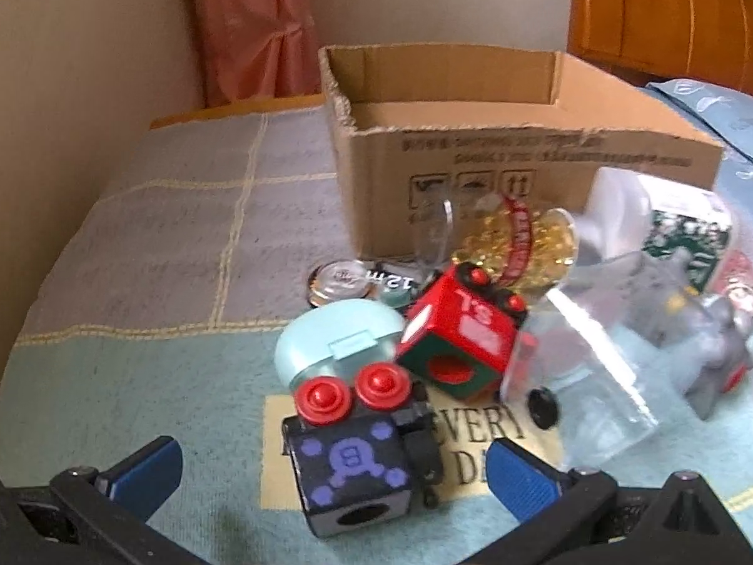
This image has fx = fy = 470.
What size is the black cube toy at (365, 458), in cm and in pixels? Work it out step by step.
Actual span ≈ 4.9 cm
Edge pixels: (346, 383), (382, 521)
Span in pixels = sqrt((382 - 346)^2 + (521 - 383)^2) = 143 px
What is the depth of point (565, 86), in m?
0.386
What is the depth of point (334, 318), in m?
0.195
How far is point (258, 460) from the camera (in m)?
0.174
